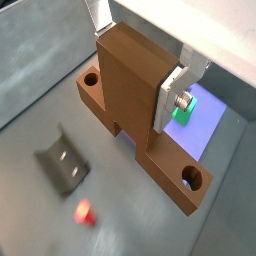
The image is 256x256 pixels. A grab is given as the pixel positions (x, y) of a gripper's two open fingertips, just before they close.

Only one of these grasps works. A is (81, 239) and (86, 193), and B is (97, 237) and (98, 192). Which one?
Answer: A

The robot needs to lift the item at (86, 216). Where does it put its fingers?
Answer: [[77, 203], [95, 225]]

